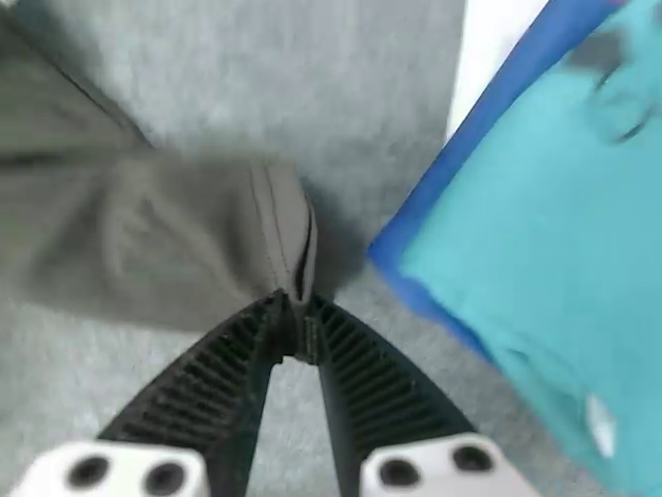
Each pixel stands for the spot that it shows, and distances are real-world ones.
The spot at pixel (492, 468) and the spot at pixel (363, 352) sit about 1.6 inches from each other.
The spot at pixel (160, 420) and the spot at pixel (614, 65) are 6.7 inches apart.
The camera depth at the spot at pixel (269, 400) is 10.4 inches.
